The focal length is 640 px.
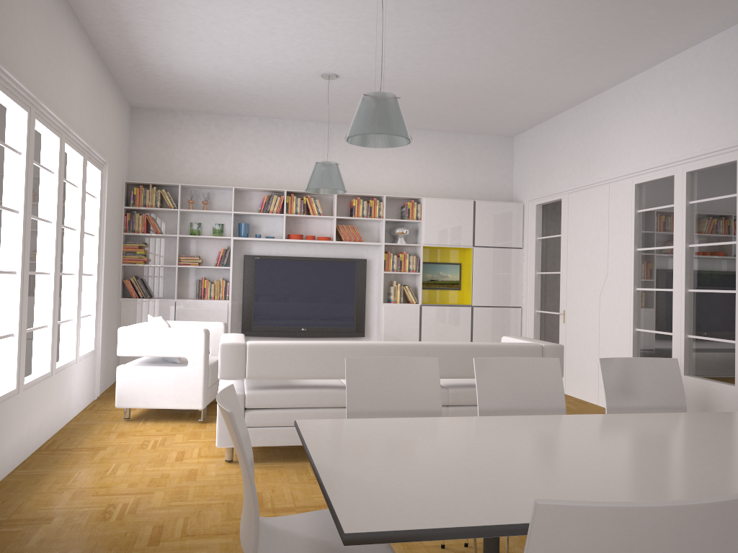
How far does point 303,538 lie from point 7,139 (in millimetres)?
3320

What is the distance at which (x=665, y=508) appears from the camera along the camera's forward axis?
1112 millimetres

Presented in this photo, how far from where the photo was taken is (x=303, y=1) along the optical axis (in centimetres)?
504

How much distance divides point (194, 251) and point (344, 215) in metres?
2.07

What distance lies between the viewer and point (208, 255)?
8.43 metres

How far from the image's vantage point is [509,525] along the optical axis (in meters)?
1.54

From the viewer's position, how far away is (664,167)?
6.07m

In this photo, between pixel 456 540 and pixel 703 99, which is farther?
pixel 703 99

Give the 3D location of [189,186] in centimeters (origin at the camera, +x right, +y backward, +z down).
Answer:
(-233, -826, -99)

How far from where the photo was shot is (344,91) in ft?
24.3

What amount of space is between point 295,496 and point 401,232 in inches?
208

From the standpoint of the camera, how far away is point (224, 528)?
10.9 feet

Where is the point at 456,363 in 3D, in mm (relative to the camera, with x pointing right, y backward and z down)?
(656, -4784, 756)

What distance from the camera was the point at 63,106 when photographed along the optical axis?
511 cm

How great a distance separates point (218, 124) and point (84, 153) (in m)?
2.88

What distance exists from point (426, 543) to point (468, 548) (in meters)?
0.21

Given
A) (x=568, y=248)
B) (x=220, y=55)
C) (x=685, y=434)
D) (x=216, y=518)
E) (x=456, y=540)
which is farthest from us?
(x=568, y=248)

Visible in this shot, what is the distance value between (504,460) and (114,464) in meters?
3.25

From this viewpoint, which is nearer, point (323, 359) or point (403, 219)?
point (323, 359)

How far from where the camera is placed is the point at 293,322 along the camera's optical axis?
28.1 feet

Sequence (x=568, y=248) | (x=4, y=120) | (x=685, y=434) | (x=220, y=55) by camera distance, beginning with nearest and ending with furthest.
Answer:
(x=685, y=434), (x=4, y=120), (x=220, y=55), (x=568, y=248)

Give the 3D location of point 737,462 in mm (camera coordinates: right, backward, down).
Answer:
(1241, -2150, 672)

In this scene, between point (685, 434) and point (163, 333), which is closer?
point (685, 434)
